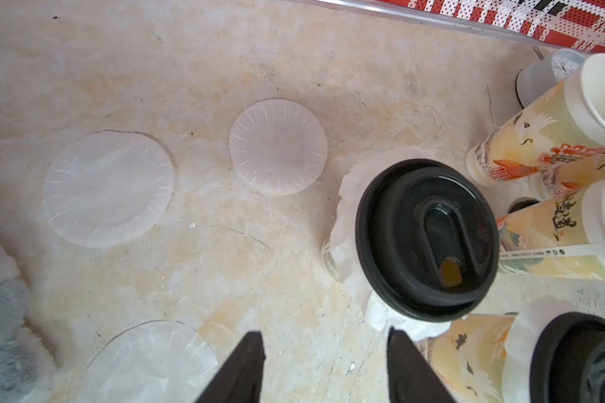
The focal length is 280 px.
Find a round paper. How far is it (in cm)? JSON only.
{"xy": [108, 185], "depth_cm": 29.3}
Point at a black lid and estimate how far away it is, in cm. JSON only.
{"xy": [426, 228], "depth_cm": 15.6}
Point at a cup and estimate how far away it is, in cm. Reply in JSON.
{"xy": [596, 113], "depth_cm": 24.3}
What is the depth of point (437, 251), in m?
0.155
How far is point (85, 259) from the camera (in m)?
0.274
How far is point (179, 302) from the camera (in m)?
0.281
